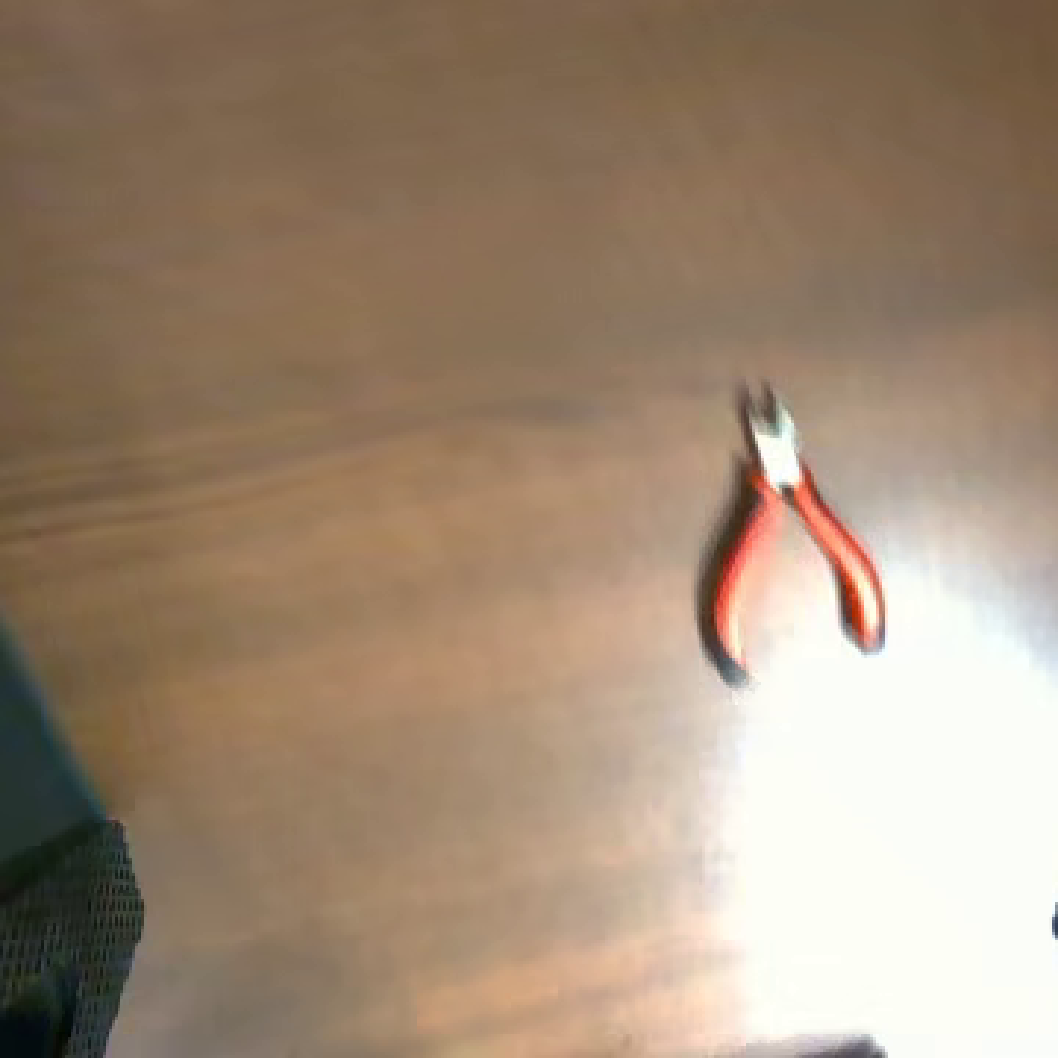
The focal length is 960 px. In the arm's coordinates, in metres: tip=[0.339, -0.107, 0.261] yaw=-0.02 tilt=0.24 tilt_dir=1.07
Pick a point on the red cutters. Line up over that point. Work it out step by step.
Red cutters: pixel (777, 459)
Going straight down, the gripper lands at: (520, 462)
Offset right in the picture ≈ 0.099 m
Offset up in the picture ≈ 0.000 m
Picture right, in the arm's axes = (cos(yaw), sin(yaw)) = (cos(-0.02), sin(-0.02)) = (1.000, -0.020)
Picture up, in the arm's axes = (-sin(yaw), cos(yaw)) = (0.020, 1.000)
Move = offset right × picture right + offset up × picture up = 0.099 × (1.000, -0.020) + 0.000 × (0.020, 1.000) = (0.099, -0.002) m
Target = tip + move = (0.339, -0.107) + (0.099, -0.002) = (0.438, -0.109) m
Length of the move = √(0.099² + (-0.002)²) = 0.099 m
Already lined up (within 0.02 m)? 0.099 ≥ 0.02, so no
